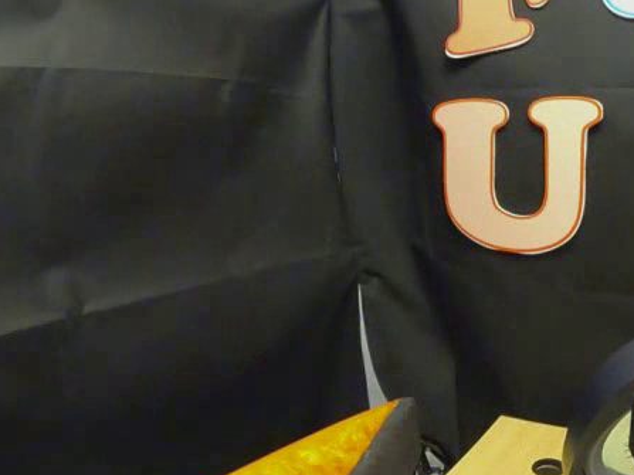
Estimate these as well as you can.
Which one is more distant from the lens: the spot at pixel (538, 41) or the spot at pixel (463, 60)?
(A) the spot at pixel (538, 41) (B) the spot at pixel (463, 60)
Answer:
(B) the spot at pixel (463, 60)
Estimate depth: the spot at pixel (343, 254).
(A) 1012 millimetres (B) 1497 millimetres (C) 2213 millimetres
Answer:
(A) 1012 millimetres
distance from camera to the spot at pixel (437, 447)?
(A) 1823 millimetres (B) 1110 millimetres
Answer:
(B) 1110 millimetres
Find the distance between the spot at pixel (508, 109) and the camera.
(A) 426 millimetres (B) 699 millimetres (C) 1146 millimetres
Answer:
(B) 699 millimetres
